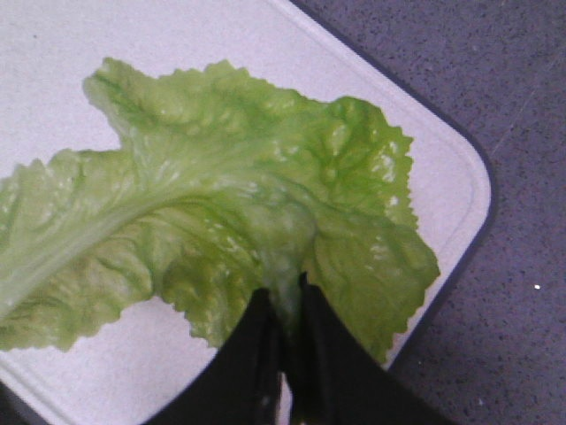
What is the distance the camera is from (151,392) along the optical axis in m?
0.19

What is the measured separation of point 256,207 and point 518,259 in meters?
0.19

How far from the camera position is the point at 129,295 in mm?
139

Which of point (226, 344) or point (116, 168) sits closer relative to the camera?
point (226, 344)

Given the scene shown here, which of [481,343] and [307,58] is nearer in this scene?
[481,343]

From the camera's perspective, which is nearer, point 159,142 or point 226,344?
point 226,344

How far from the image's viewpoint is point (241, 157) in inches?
5.50

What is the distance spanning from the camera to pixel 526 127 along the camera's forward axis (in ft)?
0.91

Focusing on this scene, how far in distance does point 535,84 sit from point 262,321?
28.0cm

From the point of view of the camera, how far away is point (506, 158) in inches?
10.55

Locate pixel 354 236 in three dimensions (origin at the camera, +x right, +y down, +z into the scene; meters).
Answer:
(0.025, 0.011, 0.144)

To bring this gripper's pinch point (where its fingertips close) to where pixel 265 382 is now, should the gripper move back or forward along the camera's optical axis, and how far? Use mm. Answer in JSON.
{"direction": "back", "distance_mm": 45}

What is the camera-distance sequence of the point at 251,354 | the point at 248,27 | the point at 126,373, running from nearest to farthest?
the point at 251,354 < the point at 126,373 < the point at 248,27

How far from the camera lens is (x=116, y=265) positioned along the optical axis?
0.14 m

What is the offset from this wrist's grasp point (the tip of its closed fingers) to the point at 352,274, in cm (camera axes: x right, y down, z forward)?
(2.0, -0.8, 2.5)

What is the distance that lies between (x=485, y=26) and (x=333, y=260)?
24.0 cm

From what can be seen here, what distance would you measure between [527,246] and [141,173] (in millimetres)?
221

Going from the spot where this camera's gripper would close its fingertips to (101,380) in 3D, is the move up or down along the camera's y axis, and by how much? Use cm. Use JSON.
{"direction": "down", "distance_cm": 4.5}

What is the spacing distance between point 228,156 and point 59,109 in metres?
0.13

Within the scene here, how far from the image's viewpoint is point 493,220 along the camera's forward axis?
254 millimetres

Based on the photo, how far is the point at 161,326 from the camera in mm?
201

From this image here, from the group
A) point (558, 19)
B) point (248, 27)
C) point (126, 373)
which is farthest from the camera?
point (558, 19)

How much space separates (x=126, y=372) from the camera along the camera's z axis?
0.19 m

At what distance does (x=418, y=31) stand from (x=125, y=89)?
0.685ft

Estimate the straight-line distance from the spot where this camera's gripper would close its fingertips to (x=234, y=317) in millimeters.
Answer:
26

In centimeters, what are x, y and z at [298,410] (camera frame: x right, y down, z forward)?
(0.4, 4.6, 9.8)

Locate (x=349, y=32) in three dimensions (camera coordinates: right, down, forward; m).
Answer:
(0.044, -0.107, 0.275)
